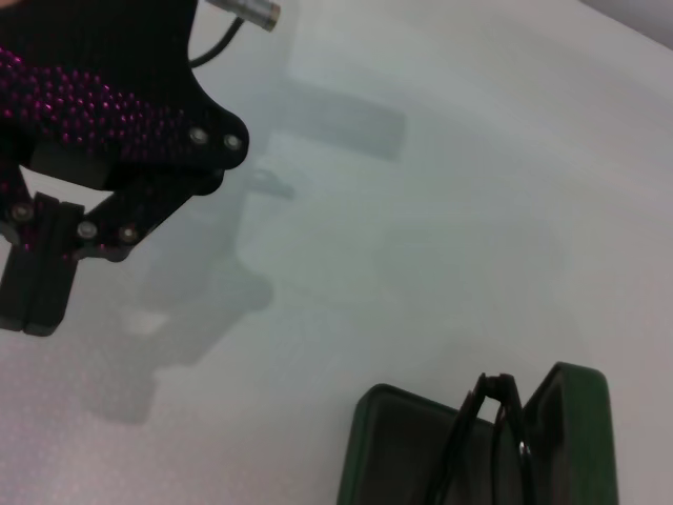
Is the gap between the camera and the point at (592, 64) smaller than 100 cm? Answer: Yes.
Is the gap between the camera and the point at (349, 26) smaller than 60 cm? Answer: Yes.
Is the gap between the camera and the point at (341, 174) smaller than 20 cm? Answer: No.
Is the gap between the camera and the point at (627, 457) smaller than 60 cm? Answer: Yes.
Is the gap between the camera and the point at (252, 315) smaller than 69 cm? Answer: Yes.
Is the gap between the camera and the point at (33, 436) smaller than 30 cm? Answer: Yes.
